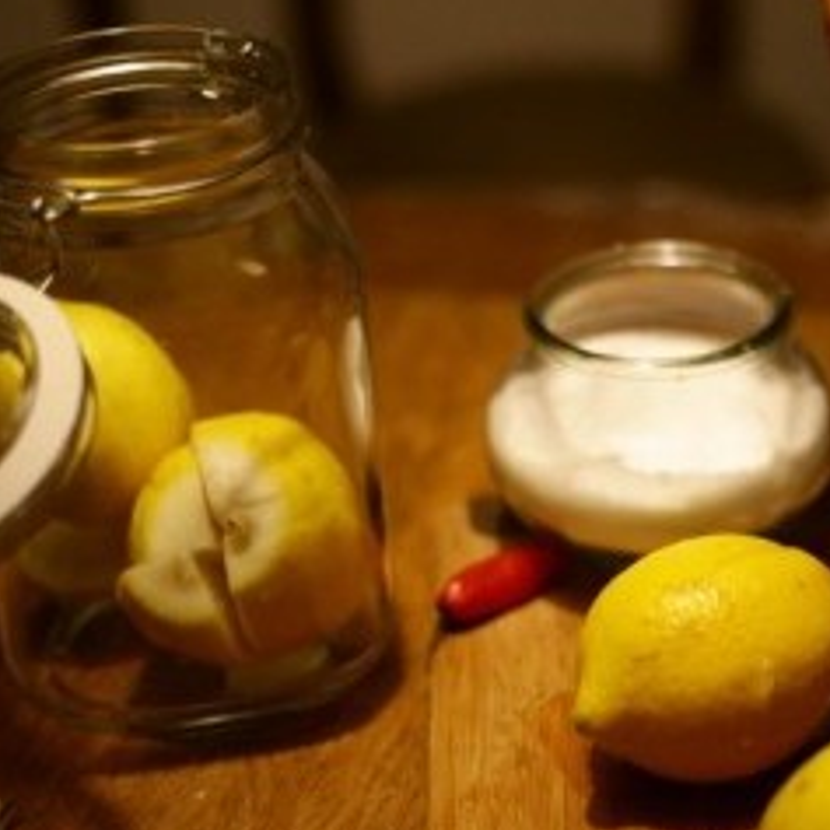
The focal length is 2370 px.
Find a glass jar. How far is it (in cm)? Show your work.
Location: (660, 400)
Opposite edges: (488, 429), (821, 376)
Size in pixels = sqrt((821 - 488)**2 + (429 - 376)**2) = 337 px
Physical size ~ 10.3 cm
Distance from the camera = focal length * physical size / size in pixels = 2370 * 10.3 / 337 = 72.4 cm
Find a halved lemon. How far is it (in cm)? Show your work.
Location: (246, 544)
Opposite edges: (159, 642), (327, 446)
Size in pixels = sqrt((327 - 159)**2 + (642 - 446)**2) = 258 px
Physical size ~ 7.2 cm
Distance from the camera = focal length * physical size / size in pixels = 2370 * 7.2 / 258 = 66.1 cm
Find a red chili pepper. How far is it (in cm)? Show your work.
Location: (502, 583)
Opposite edges: (439, 614), (565, 548)
Size in pixels = sqrt((565 - 439)**2 + (614 - 548)**2) = 142 px
Physical size ~ 4.4 cm
Distance from the camera = focal length * physical size / size in pixels = 2370 * 4.4 / 142 = 73.4 cm
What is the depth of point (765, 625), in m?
0.621
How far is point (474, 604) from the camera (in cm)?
72.1
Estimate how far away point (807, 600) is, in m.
0.629
